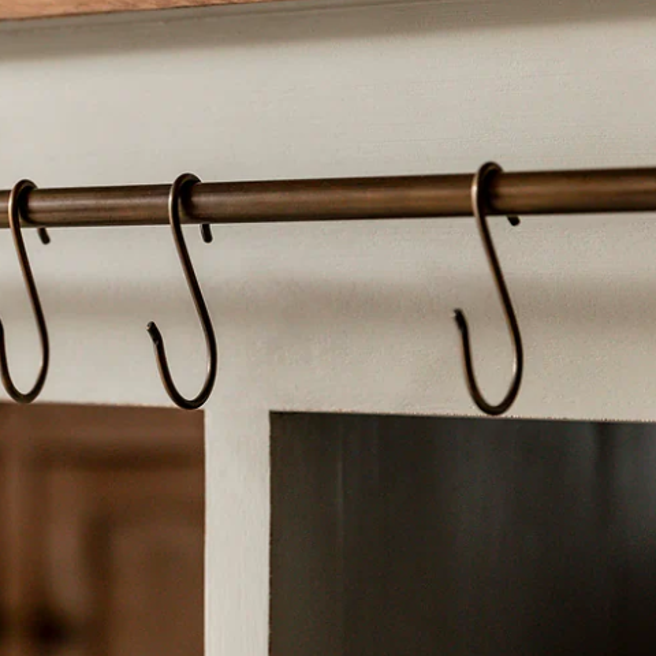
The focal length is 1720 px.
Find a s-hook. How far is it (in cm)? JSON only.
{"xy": [504, 299], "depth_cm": 56.7}
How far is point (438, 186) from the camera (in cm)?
56.6
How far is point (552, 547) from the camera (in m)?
0.74
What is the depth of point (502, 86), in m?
0.63
